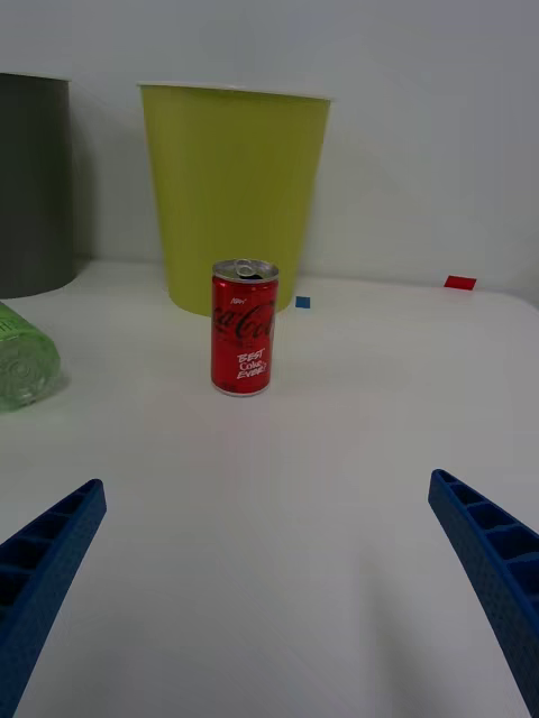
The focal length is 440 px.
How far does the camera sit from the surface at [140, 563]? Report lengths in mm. 233 mm from the camera.
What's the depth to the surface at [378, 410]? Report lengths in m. It's about 0.372 m away.
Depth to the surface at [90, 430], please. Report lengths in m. 0.323 m, roughly.
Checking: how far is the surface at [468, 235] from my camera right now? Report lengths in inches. Depth: 24.7 in.
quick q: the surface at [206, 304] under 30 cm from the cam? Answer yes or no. No
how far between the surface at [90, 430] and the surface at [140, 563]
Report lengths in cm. They're about 12.4 cm apart.
